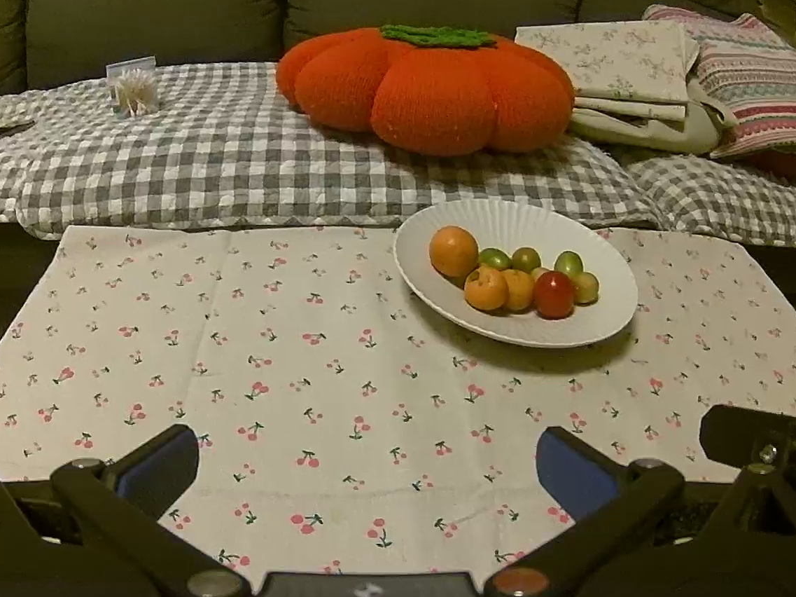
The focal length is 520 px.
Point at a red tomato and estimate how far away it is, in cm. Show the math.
Pixel: (554, 293)
Opposite edges: (553, 270), (553, 318)
Size in the image = 318 - 270 = 48 px
Real size: about 3.9 cm
Distance from the camera = focal length * real size / size in the image = 520 * 3.9 / 48 = 42.2 cm
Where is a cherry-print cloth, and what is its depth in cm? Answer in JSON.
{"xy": [367, 436], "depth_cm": 33.3}
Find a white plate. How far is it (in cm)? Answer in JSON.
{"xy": [500, 223], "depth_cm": 50.2}
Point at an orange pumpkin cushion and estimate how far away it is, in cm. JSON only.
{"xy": [430, 94], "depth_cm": 49.2}
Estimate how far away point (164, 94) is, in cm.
74.7
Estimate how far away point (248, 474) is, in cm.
30.4
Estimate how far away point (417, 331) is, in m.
0.412
